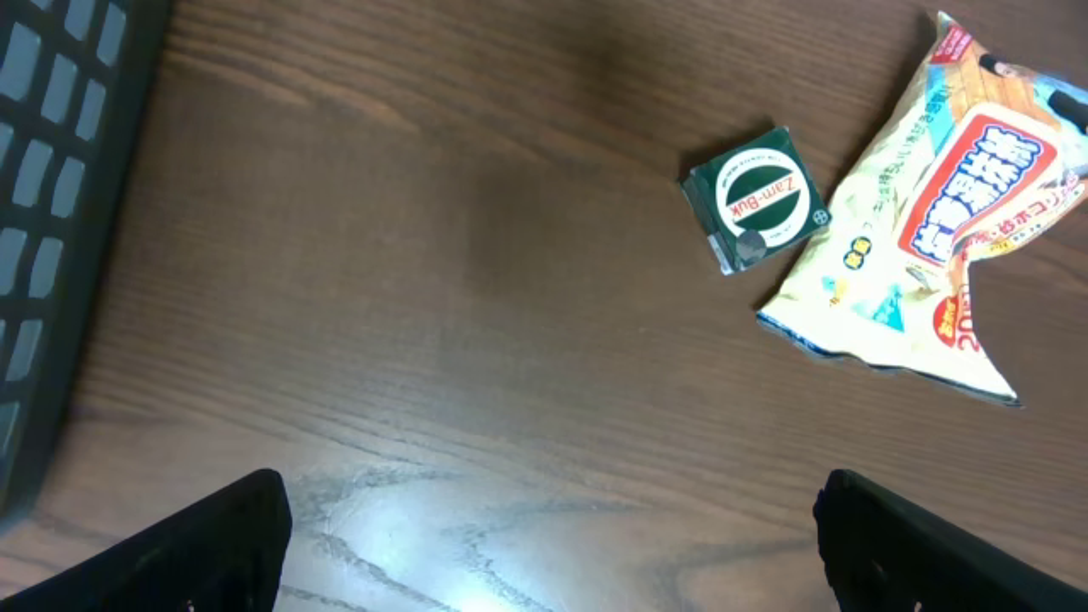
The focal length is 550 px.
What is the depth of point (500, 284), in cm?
31.1
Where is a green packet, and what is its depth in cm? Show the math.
Location: (750, 189)
Edges: (703, 227), (808, 176)
Apparent span = sqrt((808 - 703)**2 + (227 - 176)**2) = 117 px
True span ~ 6.7 cm
Distance from the camera = focal length * true span / apparent span = 550 * 6.7 / 117 = 31.5 cm
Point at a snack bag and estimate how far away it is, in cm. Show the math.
Location: (969, 175)
Edges: (884, 366), (1043, 75)
Apparent span = sqrt((1043 - 884)**2 + (366 - 75)**2) = 332 px
True span ~ 17.2 cm
Distance from the camera = focal length * true span / apparent span = 550 * 17.2 / 332 = 28.5 cm
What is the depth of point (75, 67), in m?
0.234
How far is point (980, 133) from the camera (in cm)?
28.3
